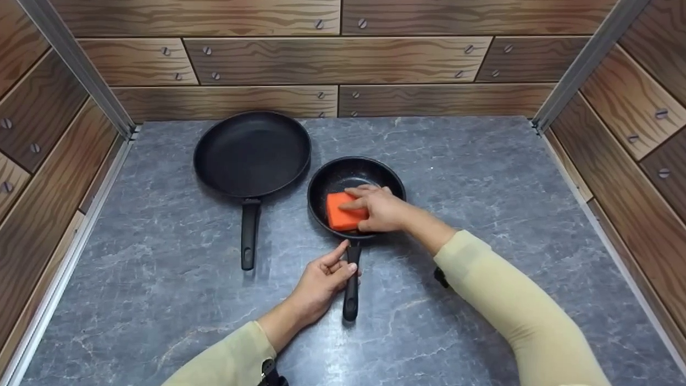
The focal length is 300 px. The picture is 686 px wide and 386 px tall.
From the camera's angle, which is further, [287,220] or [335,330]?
[287,220]

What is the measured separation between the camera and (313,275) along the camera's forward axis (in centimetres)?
52.9

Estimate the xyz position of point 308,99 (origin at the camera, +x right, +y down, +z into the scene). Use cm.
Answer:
(-9.2, -25.4, 80.1)

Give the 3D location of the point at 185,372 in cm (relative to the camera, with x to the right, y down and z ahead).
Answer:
(-21.2, 24.3, 40.2)

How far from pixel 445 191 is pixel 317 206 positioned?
0.308 meters

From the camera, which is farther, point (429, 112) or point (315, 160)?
point (429, 112)

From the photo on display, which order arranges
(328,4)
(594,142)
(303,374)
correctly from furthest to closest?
(594,142) → (328,4) → (303,374)

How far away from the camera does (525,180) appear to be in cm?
75.3

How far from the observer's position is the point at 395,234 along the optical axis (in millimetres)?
617

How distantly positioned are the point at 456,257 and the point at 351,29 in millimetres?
518

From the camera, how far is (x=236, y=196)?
68.3 cm

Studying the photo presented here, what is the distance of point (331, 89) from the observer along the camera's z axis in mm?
778

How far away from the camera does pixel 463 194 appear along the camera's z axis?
721mm

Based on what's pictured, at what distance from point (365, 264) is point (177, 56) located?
0.635 m

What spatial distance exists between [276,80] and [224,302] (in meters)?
0.531

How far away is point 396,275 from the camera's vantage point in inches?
23.66

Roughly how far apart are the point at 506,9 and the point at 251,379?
848mm

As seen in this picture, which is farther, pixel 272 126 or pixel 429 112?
pixel 429 112

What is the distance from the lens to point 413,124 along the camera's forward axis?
0.843 m

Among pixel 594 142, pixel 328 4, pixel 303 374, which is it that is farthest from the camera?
pixel 594 142

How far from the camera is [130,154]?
0.757 m

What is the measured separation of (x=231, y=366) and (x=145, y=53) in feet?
2.238

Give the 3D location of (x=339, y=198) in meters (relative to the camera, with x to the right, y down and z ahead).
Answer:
(-0.009, 0.013, 0.674)
